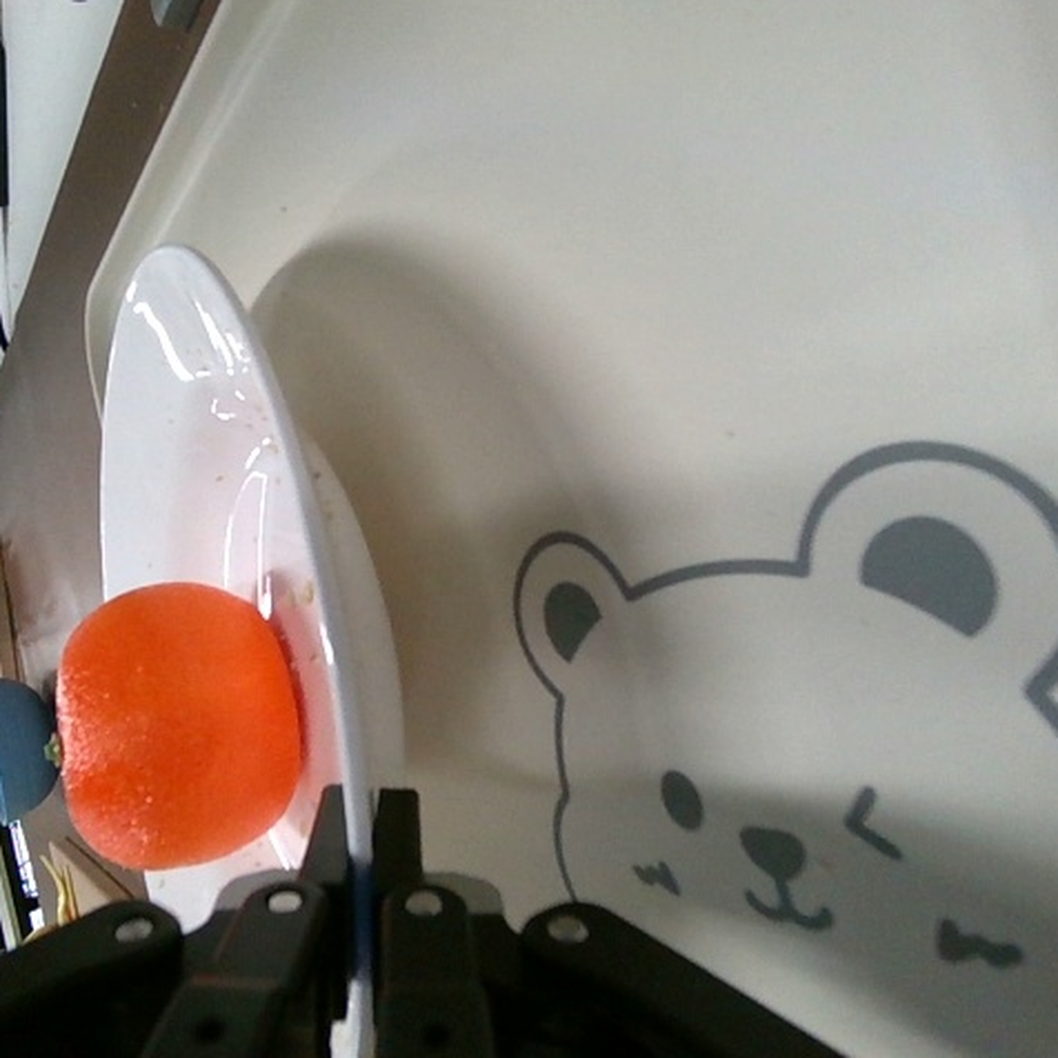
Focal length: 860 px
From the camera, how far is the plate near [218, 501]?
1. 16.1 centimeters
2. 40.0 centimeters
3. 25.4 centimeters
3. 25.4 centimeters
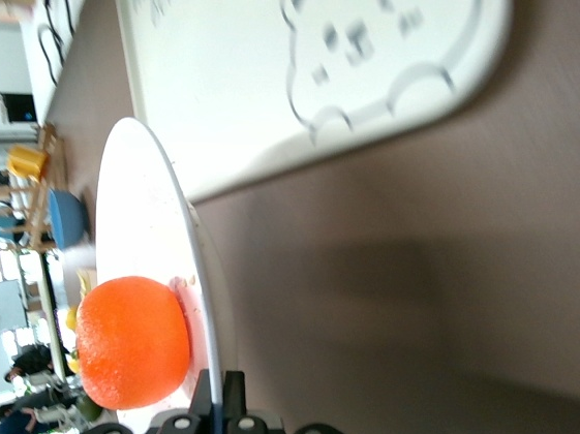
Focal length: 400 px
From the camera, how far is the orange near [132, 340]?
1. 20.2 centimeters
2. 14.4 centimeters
1. 20.2 centimeters
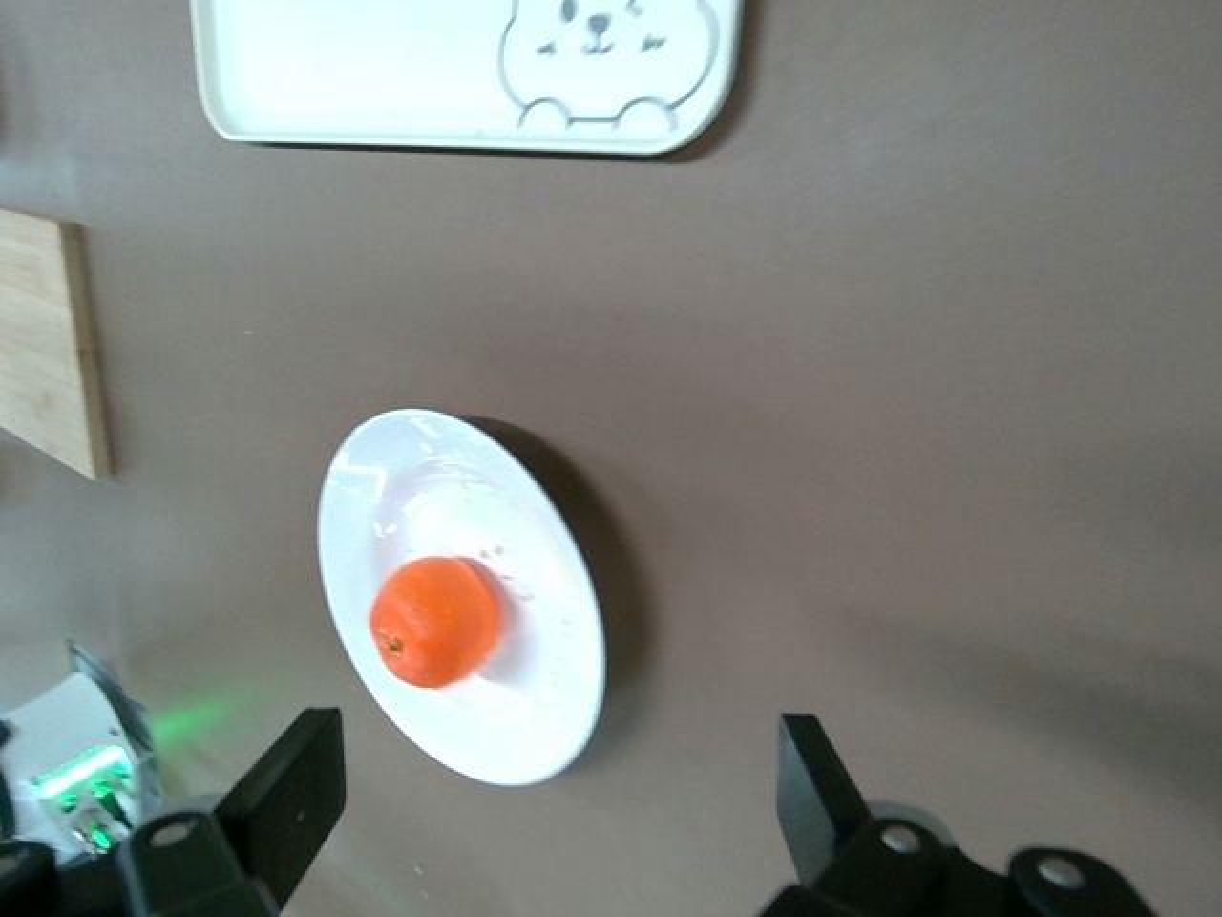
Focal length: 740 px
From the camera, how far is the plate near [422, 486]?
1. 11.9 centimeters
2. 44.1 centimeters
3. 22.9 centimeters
2. 44.1 centimeters
